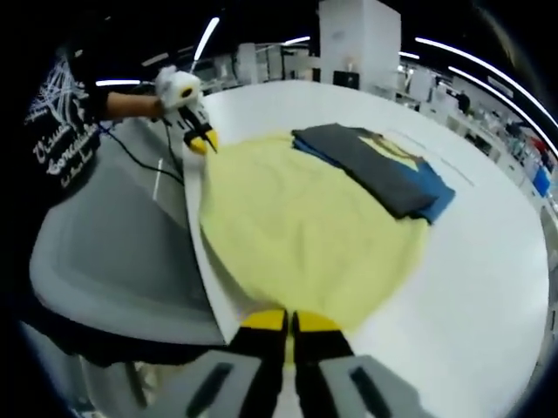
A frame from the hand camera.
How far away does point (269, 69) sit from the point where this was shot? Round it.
Approximately 425 cm.

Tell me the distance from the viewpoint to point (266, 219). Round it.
Approximately 19 cm.

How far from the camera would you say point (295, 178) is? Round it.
Approximately 24 cm.

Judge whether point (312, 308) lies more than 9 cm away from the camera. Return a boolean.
True

